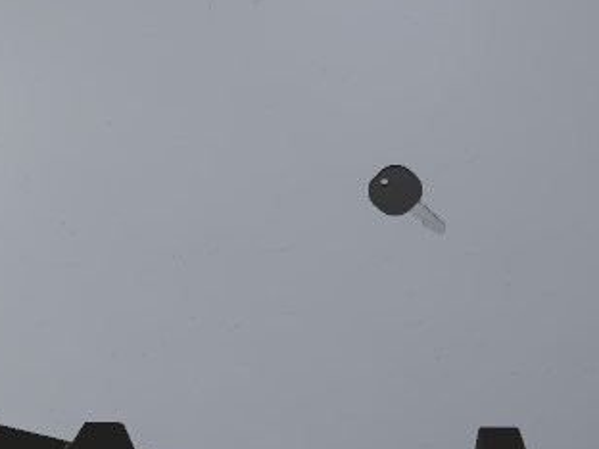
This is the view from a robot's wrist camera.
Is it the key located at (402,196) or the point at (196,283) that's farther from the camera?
It's the point at (196,283).
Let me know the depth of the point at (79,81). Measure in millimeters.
The point at (79,81) sits about 241 mm away.
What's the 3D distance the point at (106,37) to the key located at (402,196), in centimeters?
roughly 14.4 cm
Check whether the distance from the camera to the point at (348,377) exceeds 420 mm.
No
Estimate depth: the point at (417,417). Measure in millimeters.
It's about 338 mm away.
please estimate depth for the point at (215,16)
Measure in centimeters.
About 22.0 cm.
